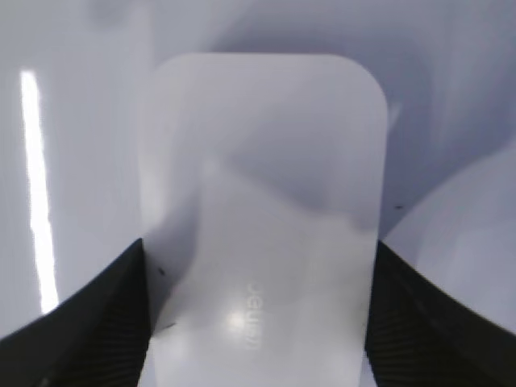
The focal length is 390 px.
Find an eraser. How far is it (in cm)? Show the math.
Location: (263, 226)
Opposite edges: (143, 220), (378, 220)
Apparent size = 378 - 143 = 235 px
Physical size: about 5.9 cm
Depth = focal length * physical size / apparent size = 390 * 5.9 / 235 = 9.8 cm
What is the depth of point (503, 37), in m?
0.103
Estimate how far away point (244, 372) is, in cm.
11.4
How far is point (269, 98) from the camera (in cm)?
9.1
